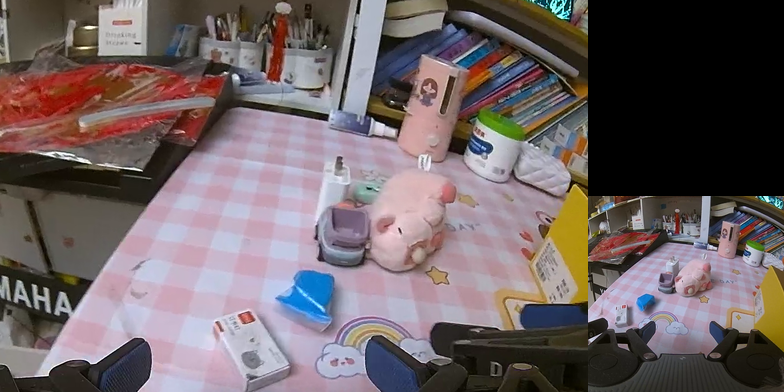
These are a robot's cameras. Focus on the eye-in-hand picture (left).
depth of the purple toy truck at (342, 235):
31.5 cm
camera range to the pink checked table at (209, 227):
36.5 cm
